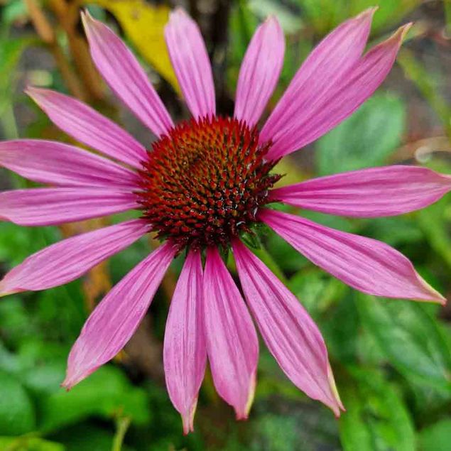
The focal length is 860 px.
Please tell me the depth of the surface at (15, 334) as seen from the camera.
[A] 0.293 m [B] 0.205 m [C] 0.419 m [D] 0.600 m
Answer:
[A]
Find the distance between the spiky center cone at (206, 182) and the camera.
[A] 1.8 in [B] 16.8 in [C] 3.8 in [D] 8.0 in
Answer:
[D]
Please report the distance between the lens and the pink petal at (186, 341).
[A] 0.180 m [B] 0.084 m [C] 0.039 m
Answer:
[A]
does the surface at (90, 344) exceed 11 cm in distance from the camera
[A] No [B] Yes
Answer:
[B]
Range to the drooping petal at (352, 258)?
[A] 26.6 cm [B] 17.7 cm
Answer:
[B]
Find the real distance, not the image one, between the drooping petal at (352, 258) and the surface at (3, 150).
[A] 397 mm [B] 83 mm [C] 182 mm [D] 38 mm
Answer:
[B]
